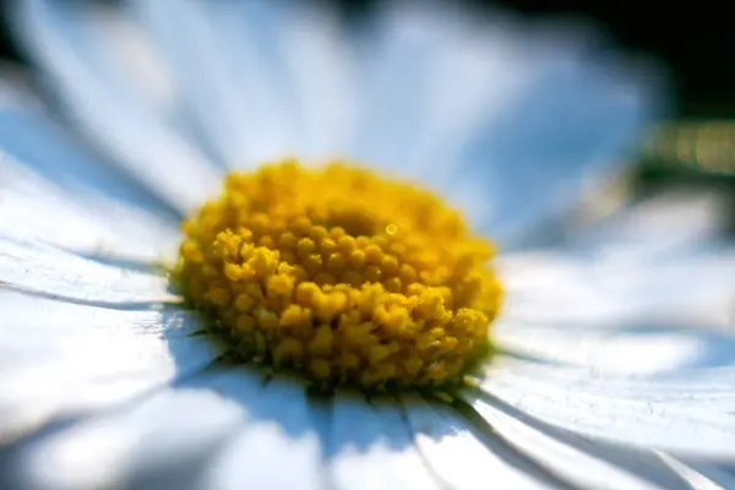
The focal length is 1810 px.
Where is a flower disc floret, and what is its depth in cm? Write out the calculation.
Position in the image: (341, 276)
Edge pixels: (186, 237), (495, 315)
Size in pixels = √((495 - 186)² + (315 - 237)²) = 319 px
True size ≈ 1.4 cm
Distance = focal length × true size / size in pixels = 1810 × 1.4 / 319 = 7.9 cm
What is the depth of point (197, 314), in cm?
8.0
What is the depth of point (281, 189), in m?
0.09
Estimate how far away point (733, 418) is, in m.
0.08
